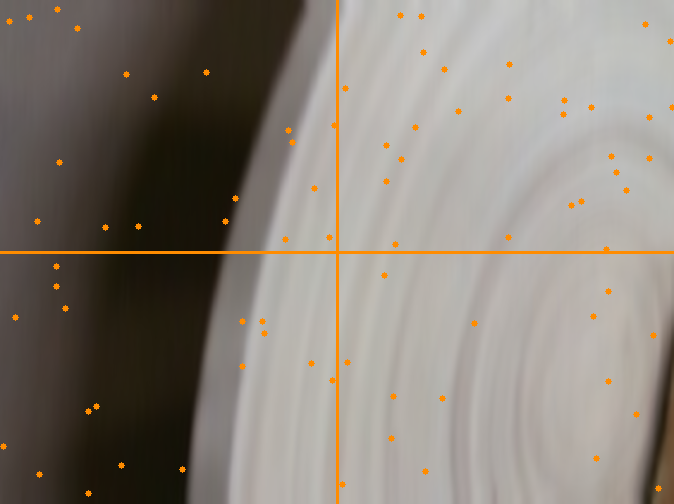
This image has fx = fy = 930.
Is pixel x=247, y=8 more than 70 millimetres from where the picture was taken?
yes
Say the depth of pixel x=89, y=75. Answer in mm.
132
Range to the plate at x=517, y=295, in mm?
199
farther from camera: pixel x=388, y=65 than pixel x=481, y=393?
no
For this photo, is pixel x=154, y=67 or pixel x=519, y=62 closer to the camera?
pixel x=154, y=67
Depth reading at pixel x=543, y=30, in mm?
186
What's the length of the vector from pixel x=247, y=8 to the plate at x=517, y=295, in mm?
85
